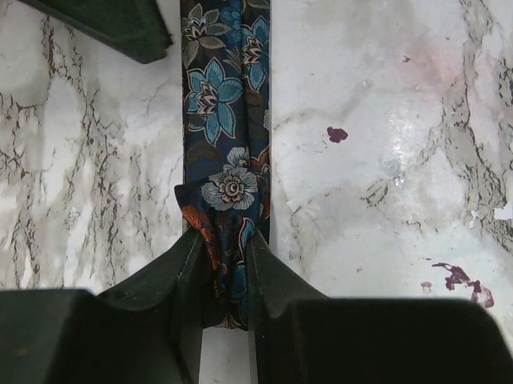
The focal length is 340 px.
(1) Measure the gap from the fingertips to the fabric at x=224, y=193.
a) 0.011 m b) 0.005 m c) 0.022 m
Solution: c
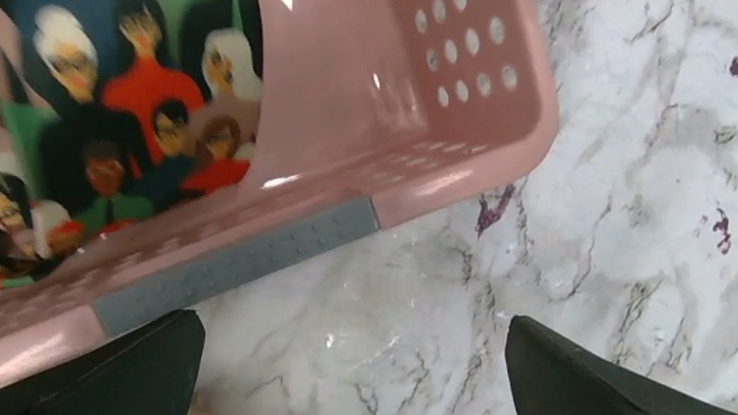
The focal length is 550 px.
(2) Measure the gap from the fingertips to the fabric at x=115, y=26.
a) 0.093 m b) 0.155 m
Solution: a
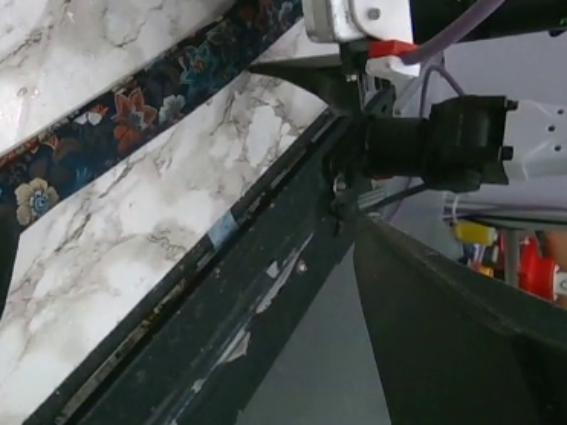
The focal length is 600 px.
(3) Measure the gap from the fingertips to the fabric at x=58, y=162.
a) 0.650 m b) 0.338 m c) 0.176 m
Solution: c
